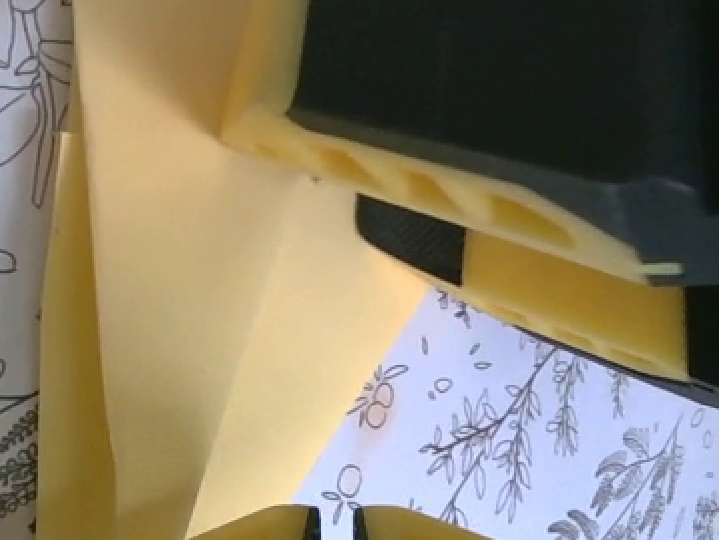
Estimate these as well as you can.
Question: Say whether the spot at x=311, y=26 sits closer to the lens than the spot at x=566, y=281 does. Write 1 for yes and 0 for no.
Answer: 1

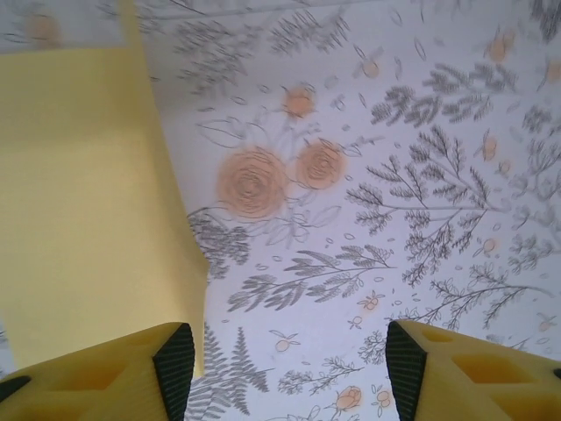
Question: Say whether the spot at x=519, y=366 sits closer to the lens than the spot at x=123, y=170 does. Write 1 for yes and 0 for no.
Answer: 1

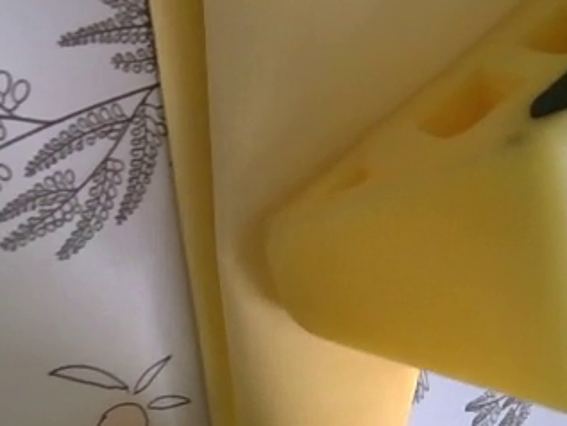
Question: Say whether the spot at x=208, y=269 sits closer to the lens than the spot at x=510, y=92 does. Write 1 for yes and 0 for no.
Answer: 0

